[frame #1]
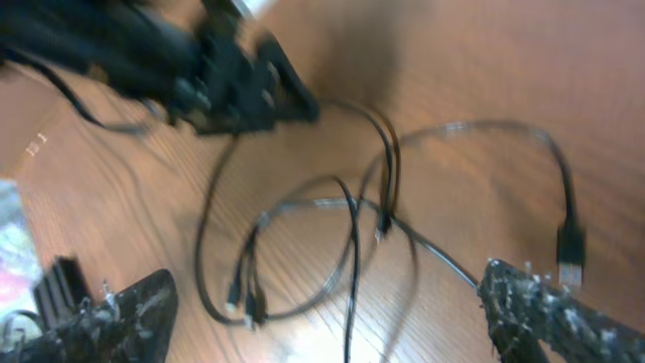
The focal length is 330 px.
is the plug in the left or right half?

right

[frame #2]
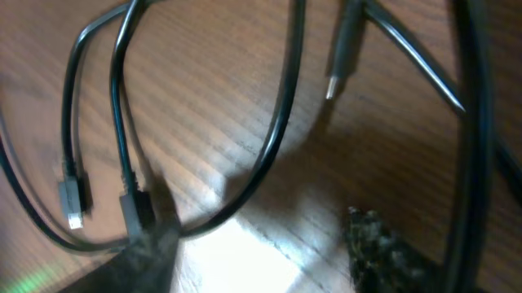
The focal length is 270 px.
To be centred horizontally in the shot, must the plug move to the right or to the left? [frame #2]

right

